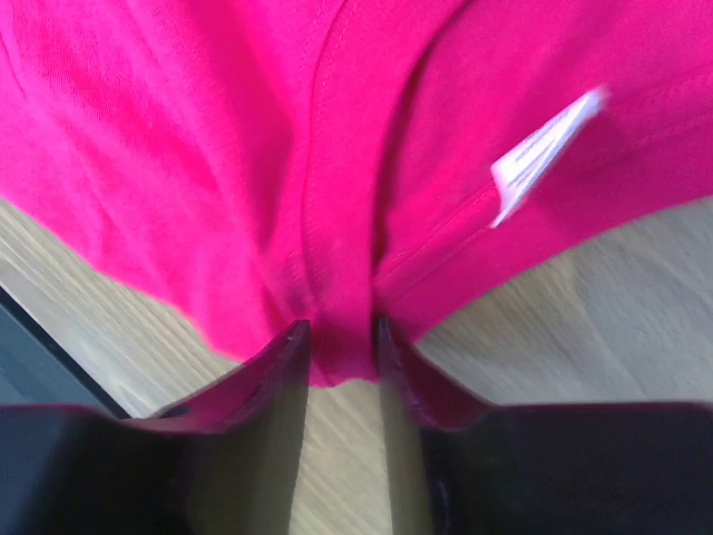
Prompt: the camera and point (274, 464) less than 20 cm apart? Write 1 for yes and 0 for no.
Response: 1

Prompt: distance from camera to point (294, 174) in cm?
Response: 12.2 cm

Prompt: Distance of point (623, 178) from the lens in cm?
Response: 10.0 cm

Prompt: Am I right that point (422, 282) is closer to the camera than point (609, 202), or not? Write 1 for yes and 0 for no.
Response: 0

